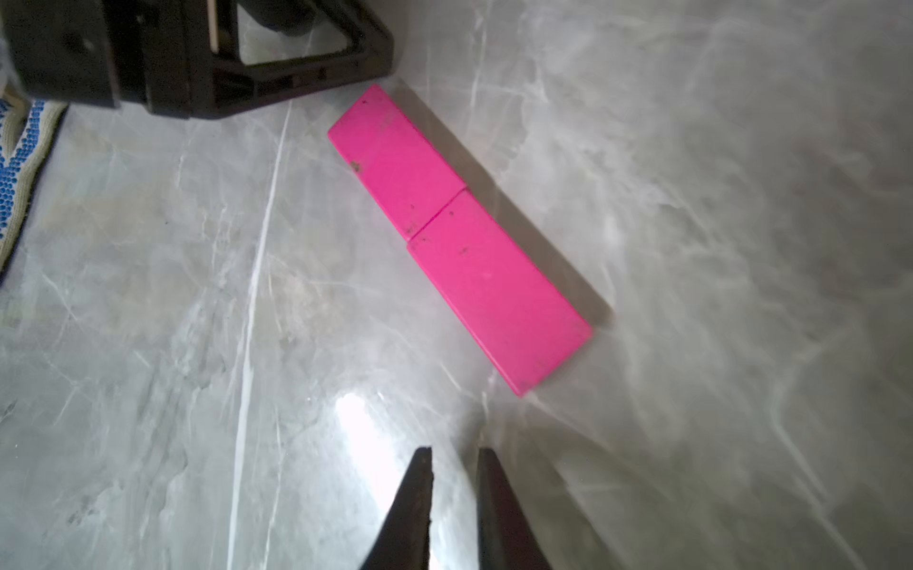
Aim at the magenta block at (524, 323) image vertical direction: up
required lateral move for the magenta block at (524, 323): right
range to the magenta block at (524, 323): 0.097 meters
